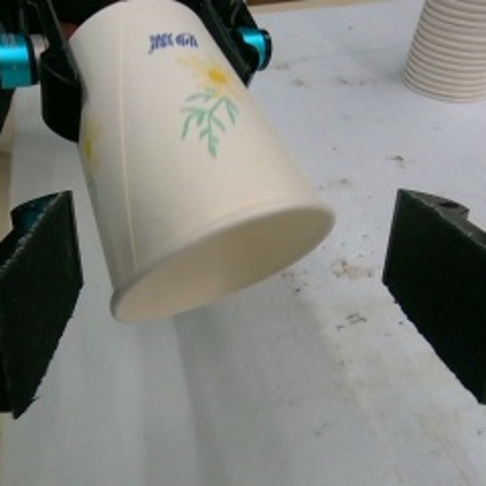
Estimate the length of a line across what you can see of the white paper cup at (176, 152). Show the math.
Physical span ≈ 5.0 cm
Opposite edges: (86, 170), (273, 133)
Span in pixels = sqrt((273 - 86)^2 + (170 - 133)^2) = 191 px
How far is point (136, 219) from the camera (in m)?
0.104
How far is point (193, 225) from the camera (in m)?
0.097
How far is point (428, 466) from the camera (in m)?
0.162
